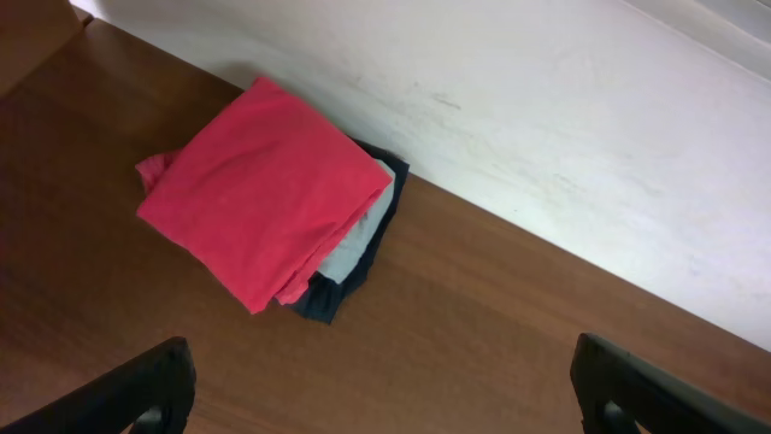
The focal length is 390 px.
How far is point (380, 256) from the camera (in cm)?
56.4
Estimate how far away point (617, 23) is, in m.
0.33
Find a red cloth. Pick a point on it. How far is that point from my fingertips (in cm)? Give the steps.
Where the fingertips would meet: at (382, 356), depth ≈ 9.5 cm
Red cloth: at (260, 197), depth ≈ 44.4 cm
Ahead = object depth - fingertip depth = 44.4 - 9.5 = 34.9 cm
Right of the fingertips ≈ -14.2 cm
Down from the fingertips ≈ -5.8 cm
Straight-line distance = √(ahead² + right² + down²) = √(34.9² + (-14.2)² + (-5.8)²) = 38.1 cm
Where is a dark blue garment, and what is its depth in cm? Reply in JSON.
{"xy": [317, 305], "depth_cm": 48.8}
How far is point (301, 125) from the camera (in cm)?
47.0
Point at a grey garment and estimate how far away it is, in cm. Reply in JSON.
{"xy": [339, 264], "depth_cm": 46.9}
